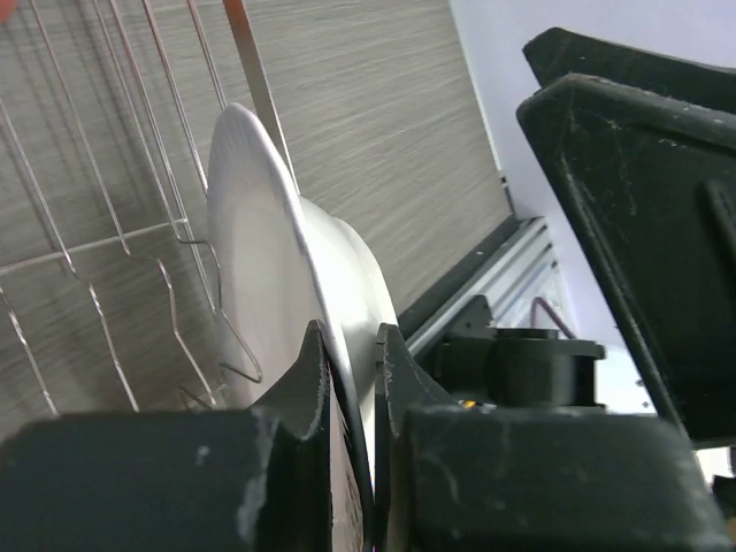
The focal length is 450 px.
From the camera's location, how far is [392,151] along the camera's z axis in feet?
1.430

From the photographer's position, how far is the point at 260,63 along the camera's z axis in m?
0.335

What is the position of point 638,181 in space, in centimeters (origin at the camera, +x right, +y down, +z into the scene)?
(5.2, -1.9, 8.7)

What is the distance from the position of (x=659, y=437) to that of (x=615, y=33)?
1.939 feet

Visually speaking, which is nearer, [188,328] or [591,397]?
[188,328]

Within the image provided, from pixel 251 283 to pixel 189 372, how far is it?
4.39 inches

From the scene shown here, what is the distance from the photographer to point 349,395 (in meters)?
0.111

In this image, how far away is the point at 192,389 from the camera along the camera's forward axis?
0.287 meters

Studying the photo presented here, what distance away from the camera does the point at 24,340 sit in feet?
0.743

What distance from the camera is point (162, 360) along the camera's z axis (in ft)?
0.904

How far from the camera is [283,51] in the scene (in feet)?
1.151

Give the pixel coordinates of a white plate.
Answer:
(271, 253)

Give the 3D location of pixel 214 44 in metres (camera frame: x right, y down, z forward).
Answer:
(-0.107, -0.162, 0.310)

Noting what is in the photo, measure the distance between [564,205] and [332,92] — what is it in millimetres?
333

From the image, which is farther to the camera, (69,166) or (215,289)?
(215,289)

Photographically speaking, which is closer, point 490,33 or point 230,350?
point 230,350

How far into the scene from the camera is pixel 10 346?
0.224m

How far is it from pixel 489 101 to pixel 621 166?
1.756ft
